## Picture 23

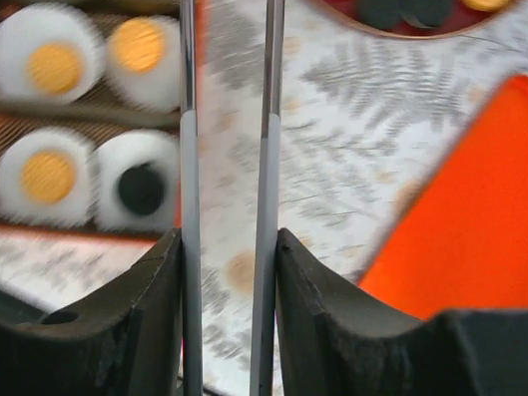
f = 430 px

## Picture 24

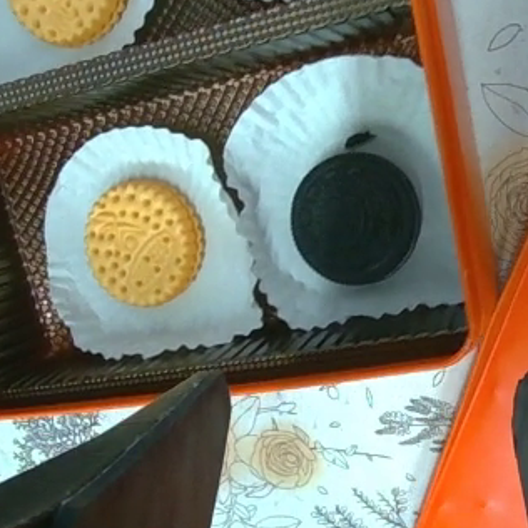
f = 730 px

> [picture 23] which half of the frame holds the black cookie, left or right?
Left.
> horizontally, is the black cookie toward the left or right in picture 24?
Right.
